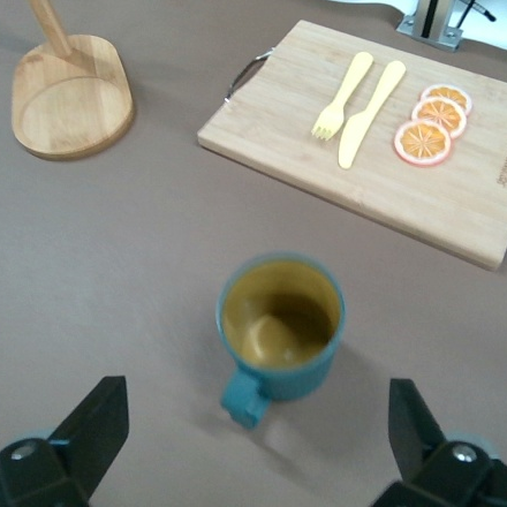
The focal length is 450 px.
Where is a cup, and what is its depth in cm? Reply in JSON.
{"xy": [280, 310], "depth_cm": 37.1}
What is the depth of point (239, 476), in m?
0.320
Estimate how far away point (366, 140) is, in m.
0.469
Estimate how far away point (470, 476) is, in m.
0.097
